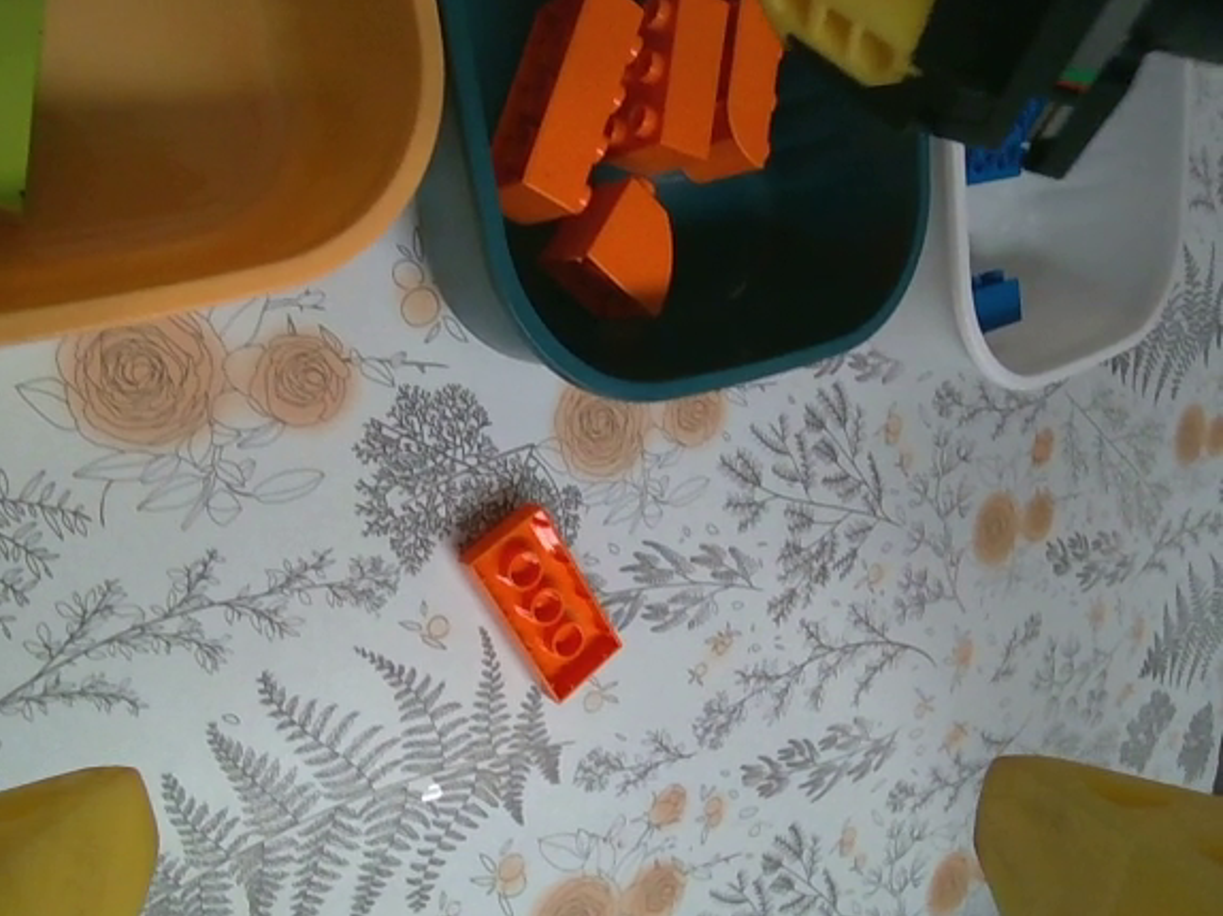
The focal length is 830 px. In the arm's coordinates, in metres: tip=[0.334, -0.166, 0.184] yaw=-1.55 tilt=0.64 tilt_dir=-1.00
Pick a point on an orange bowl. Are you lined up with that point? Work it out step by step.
Orange bowl: at (177, 218)
Where the gripper would land if lowered straight down: (240, 555)
Offset right in the picture ≈ -0.011 m
Offset up in the picture ≈ 0.090 m
Picture right, in the arm's axes = (cos(yaw), sin(yaw)) = (cos(-1.55), sin(-1.55)) = (0.021, -1.000)
Picture up, in the arm's axes = (-sin(yaw), cos(yaw)) = (1.000, 0.021)
Move = offset right · picture right + offset up · picture up = -0.011 · (0.021, -1.000) + 0.090 · (1.000, 0.021) = (0.090, 0.013) m
Goal = tip + move = (0.334, -0.166) + (0.090, 0.013) = (0.424, -0.153) m
Distance to move = √(0.090² + 0.013²) = 0.091 m
Lined up (within 0.02 m)? 0.091 ≥ 0.02, so no
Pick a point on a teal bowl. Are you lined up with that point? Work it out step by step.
Teal bowl: at (755, 326)
Where the gripper would land if lowered straight down: (240, 555)
Offset right in the picture ≈ 0.158 m
Offset up in the picture ≈ 0.064 m
Picture right, in the arm's axes = (cos(yaw), sin(yaw)) = (cos(-1.55), sin(-1.55)) = (0.021, -1.000)
Picture up, in the arm's axes = (-sin(yaw), cos(yaw)) = (1.000, 0.021)
Move = offset right · picture right + offset up · picture up = 0.158 · (0.021, -1.000) + 0.064 · (1.000, 0.021) = (0.067, -0.157) m
Goal = tip + move = (0.334, -0.166) + (0.067, -0.157) = (0.401, -0.323) m
Distance to move = √(0.067² + (-0.157)²) = 0.171 m
Lined up (within 0.02 m)? 0.171 ≥ 0.02, so no
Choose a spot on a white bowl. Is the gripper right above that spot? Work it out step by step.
White bowl: at (1096, 282)
Where the gripper would land if lowered straight down: (240, 555)
Offset right in the picture ≈ 0.368 m
Offset up in the picture ≈ 0.087 m
Picture right, in the arm's axes = (cos(yaw), sin(yaw)) = (cos(-1.55), sin(-1.55)) = (0.021, -1.000)
Picture up, in the arm's axes = (-sin(yaw), cos(yaw)) = (1.000, 0.021)
Move = offset right · picture right + offset up · picture up = 0.368 · (0.021, -1.000) + 0.087 · (1.000, 0.021) = (0.095, -0.366) m
Goal = tip + move = (0.334, -0.166) + (0.095, -0.366) = (0.429, -0.532) m
Distance to move = √(0.095² + (-0.366)²) = 0.378 m
Lined up (within 0.02 m)? 0.378 ≥ 0.02, so no
